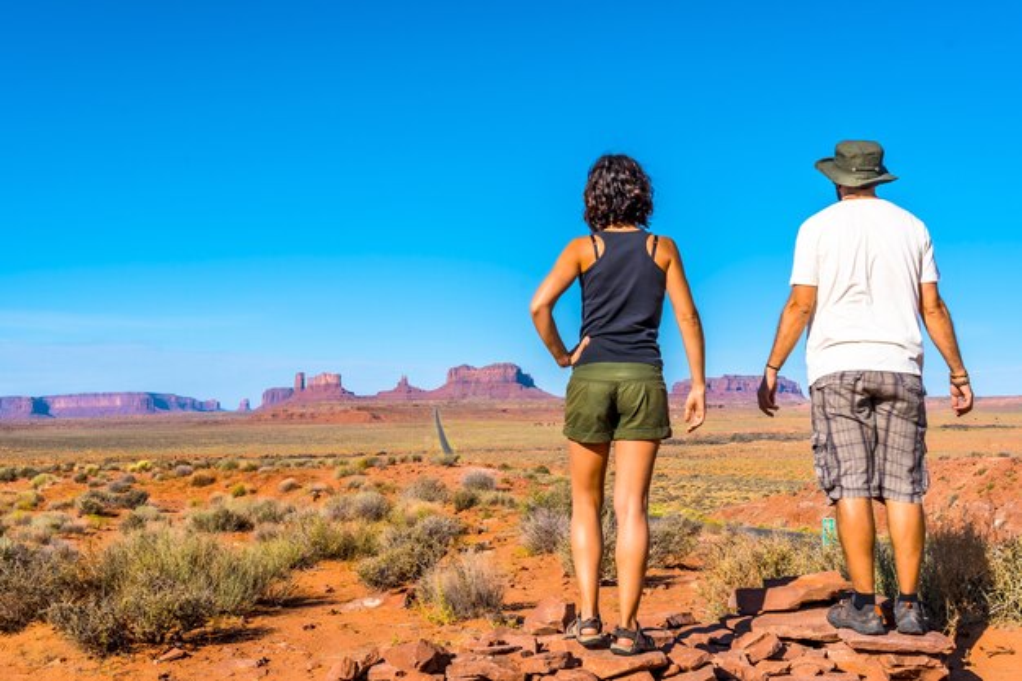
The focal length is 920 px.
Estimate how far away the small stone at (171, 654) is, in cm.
650.4
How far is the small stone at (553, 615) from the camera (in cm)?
566.0
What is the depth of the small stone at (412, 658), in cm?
466.0
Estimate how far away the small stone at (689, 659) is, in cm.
446.5
